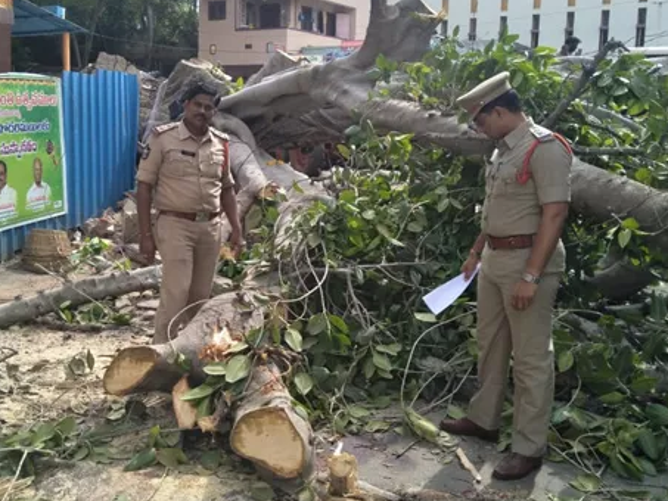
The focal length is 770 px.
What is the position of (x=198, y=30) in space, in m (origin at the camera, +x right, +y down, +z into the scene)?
(-5.39, -8.76, 30.34)

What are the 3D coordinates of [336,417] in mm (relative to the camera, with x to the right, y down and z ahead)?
(12, 764, 3552)

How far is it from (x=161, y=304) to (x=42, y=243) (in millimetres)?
3196

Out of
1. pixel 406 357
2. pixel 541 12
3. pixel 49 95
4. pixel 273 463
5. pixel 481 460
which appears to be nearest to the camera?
pixel 273 463

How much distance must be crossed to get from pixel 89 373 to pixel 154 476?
136cm

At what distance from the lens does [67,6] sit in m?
22.3

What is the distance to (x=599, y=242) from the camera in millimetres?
4125

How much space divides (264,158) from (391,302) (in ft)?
13.7

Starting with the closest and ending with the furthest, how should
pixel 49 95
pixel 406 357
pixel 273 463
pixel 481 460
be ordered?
pixel 273 463
pixel 481 460
pixel 406 357
pixel 49 95

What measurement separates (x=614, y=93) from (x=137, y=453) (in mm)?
2959

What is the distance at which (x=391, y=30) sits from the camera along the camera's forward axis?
267 inches

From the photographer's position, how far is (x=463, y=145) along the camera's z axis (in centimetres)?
438

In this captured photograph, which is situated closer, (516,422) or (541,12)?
(516,422)

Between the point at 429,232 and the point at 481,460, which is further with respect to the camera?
the point at 429,232

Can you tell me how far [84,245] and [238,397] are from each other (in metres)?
4.29

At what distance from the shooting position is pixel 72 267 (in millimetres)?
6594

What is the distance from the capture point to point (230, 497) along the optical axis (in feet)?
9.48

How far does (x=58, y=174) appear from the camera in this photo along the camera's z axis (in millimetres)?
7678

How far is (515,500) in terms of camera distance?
3030 mm

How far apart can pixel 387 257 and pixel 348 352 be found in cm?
71

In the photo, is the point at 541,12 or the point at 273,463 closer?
the point at 273,463

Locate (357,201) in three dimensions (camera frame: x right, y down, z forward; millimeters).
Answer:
(136, -289, 4529)

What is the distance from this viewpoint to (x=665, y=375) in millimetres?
3713
